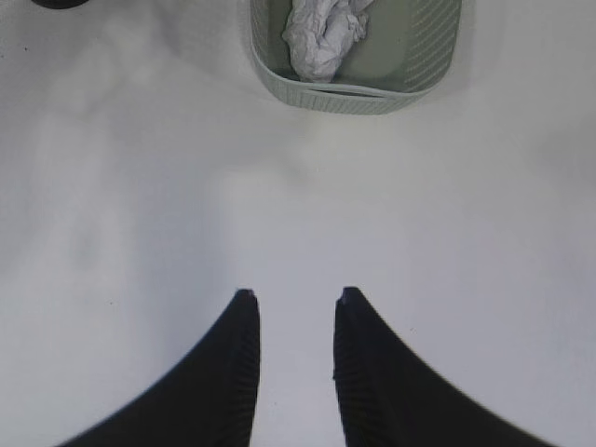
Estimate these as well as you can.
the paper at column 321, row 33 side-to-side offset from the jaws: 2.7 cm right
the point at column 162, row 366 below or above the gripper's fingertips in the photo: below
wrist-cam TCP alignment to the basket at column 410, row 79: 10.5 cm right / 0.9 cm up
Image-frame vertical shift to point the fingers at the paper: up
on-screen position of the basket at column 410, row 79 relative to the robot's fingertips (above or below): above
